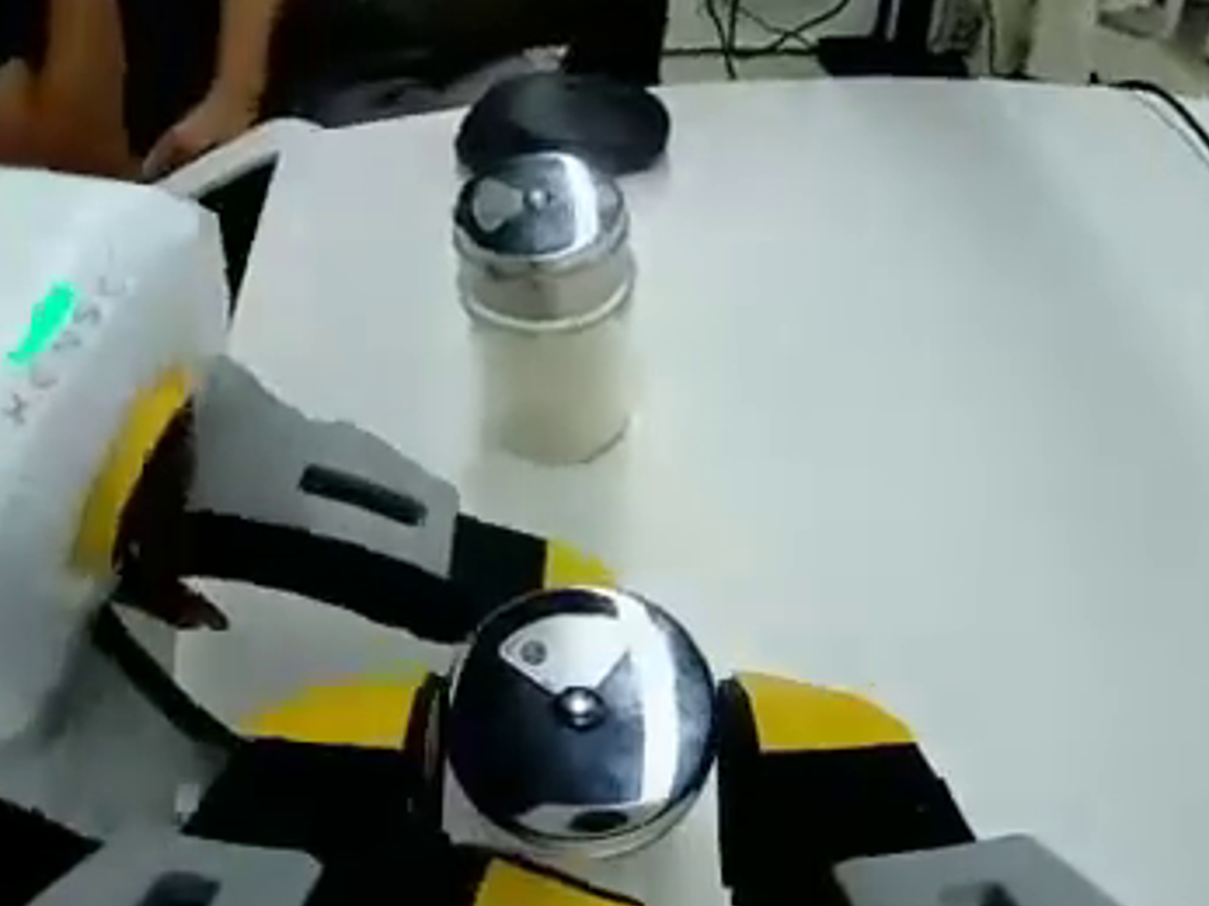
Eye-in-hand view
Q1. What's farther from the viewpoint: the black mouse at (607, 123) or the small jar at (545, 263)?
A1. the black mouse

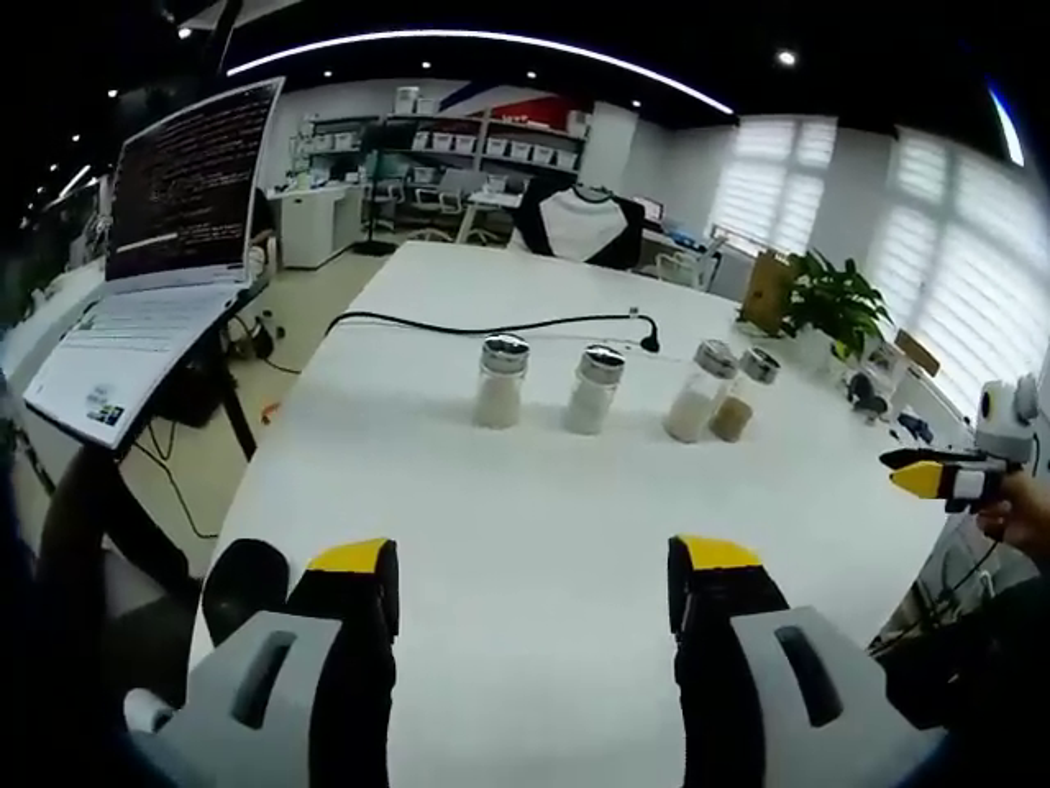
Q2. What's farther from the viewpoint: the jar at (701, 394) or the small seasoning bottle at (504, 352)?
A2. the jar

